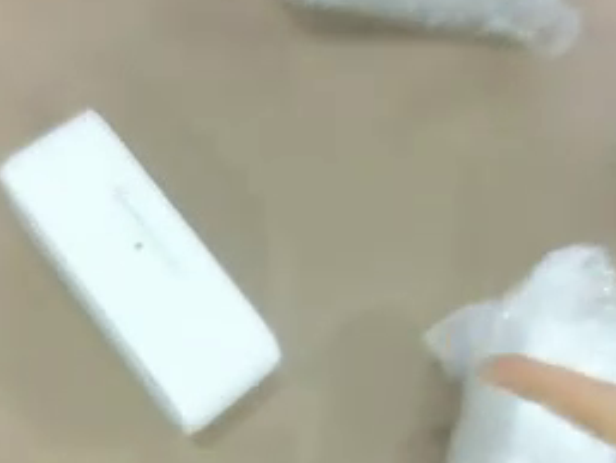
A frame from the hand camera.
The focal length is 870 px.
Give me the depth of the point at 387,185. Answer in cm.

43.3 centimetres.

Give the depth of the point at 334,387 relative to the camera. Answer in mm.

399 millimetres.

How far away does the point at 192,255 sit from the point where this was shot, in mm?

337 millimetres.

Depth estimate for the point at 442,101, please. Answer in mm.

451 millimetres.

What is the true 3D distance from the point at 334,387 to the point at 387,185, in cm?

10.4 centimetres.

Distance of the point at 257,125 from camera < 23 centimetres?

Nope.

